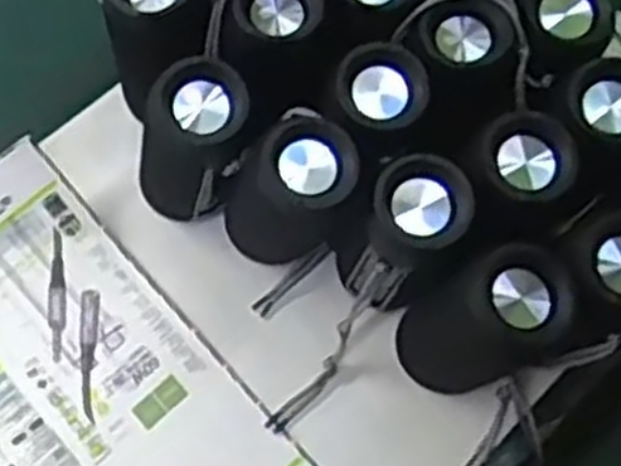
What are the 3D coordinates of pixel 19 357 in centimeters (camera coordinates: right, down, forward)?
(-19.5, 8.3, 65.5)

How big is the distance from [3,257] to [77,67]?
5.95 inches

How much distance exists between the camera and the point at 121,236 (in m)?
0.70

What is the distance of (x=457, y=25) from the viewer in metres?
0.62

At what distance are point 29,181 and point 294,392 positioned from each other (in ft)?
0.76

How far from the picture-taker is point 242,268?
69.6 centimetres

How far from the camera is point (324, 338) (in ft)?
2.25

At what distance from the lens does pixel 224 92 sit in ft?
1.92

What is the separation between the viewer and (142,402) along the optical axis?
0.66 m

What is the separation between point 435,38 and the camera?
24.87 inches

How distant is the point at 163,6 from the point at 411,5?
0.16 meters

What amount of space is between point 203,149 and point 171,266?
5.38 inches

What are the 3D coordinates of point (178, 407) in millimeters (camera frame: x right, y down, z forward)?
(-89, 115, 663)

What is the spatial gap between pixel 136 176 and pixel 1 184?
0.313 feet

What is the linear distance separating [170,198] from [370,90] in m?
0.15

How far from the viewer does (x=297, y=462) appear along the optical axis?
2.163 ft

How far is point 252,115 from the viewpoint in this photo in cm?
61.3

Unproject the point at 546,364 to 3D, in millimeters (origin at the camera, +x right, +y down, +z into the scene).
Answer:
(141, 78, 635)
